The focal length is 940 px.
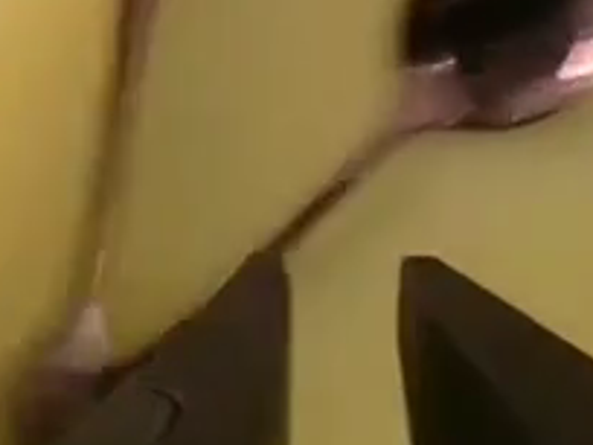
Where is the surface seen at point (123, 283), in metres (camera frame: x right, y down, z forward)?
(-0.037, 0.013, 0.201)

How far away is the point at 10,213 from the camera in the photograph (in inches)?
7.94

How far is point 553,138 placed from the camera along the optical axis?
7.40 inches

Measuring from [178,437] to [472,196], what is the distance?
0.439ft

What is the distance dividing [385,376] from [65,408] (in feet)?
0.22

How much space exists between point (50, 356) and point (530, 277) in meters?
0.10

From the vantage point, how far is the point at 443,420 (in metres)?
0.09

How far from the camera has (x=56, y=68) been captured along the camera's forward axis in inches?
7.77

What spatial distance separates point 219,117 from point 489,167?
0.184ft

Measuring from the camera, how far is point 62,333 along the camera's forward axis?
0.20 meters

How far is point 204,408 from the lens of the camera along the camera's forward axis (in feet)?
0.23

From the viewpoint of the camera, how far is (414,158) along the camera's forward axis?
19.1 centimetres

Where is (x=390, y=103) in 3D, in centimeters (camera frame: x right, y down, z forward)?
(1.9, -2.4, 19.1)

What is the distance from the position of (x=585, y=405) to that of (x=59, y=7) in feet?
0.51

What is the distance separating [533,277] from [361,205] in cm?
3.7

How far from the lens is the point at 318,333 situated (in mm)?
198

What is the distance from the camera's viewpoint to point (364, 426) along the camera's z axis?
7.77 inches

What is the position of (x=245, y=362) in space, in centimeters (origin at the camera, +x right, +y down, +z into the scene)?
(-0.4, 1.1, 7.8)
